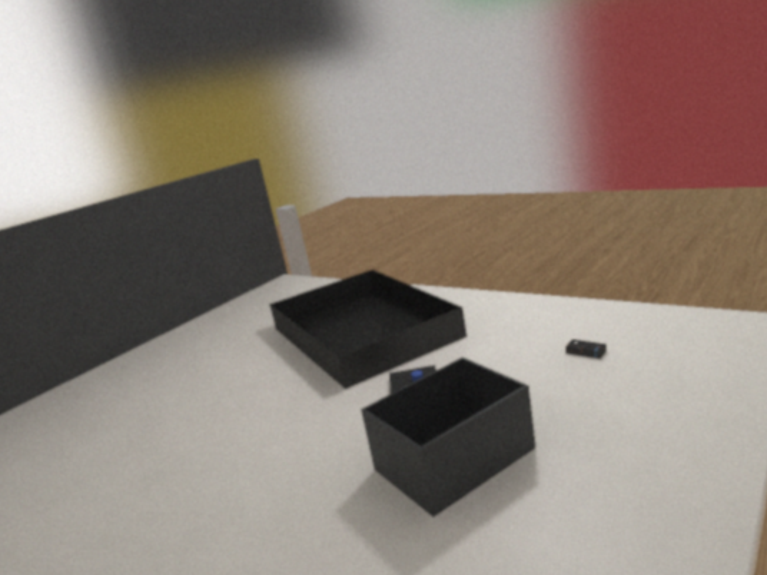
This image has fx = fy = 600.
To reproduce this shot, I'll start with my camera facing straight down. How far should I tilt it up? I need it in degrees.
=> Around 71 deg
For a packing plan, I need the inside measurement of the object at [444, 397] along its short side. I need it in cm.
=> Around 10.2 cm
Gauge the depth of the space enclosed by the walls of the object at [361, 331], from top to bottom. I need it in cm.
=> Around 5.0 cm
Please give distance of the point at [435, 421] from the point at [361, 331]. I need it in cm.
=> Around 36.1 cm
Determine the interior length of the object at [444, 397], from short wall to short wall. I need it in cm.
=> Around 14.0 cm
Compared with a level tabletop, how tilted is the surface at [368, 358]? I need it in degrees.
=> Around 90 deg
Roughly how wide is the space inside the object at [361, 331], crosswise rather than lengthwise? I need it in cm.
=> Around 21.4 cm
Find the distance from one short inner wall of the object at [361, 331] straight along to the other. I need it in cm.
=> Around 30.9 cm
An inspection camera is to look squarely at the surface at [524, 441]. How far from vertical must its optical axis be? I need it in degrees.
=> Around 90 deg
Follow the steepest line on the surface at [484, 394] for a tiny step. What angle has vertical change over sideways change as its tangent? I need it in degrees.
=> Around 90 deg
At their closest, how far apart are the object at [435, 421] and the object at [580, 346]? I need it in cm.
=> Around 18.6 cm
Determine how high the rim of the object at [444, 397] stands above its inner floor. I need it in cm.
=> Around 7.6 cm
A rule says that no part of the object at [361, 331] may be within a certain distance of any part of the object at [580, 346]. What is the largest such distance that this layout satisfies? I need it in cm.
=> Around 16.8 cm
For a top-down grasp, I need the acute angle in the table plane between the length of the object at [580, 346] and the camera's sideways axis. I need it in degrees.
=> Around 40 deg
